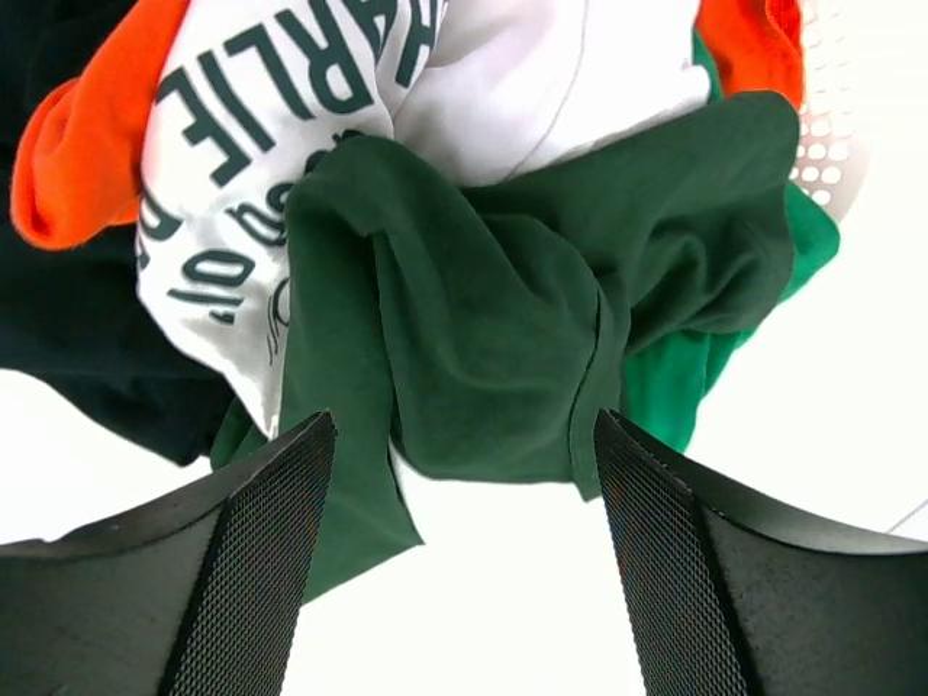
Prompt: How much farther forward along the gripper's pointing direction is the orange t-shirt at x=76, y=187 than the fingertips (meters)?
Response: ~0.037 meters.

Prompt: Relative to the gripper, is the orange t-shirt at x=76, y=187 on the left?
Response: Yes.

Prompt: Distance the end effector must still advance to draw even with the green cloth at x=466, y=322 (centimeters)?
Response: ~3.3 centimeters.

